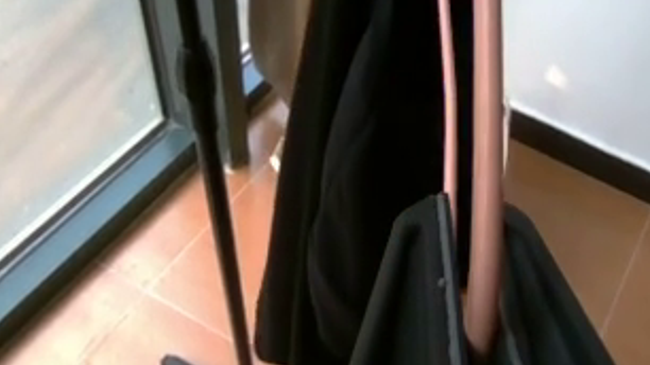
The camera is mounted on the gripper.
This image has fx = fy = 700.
> Check whether the distance from the camera to the spot at pixel (x=574, y=85) exceeds 63 centimeters. (Y/N)
Y.
> What depth would a depth sensor at the camera report for the spot at pixel (x=41, y=160)? Give it in cm. Reply in plain English.
About 140 centimeters from the camera.
> Which of the spot at pixel (x=536, y=155) and the spot at pixel (x=20, y=323) is at the greater distance from the camera? Reply in plain English.
The spot at pixel (x=536, y=155) is farther.
> Where along the depth axis is the spot at pixel (x=625, y=183), counting from the camera? Give it in cm. Reply in plain English.
The spot at pixel (x=625, y=183) sits about 145 centimeters away.
> distance camera the spot at pixel (x=536, y=26)
Give it in cm. Reply in plain English.
Looks like 138 centimeters.
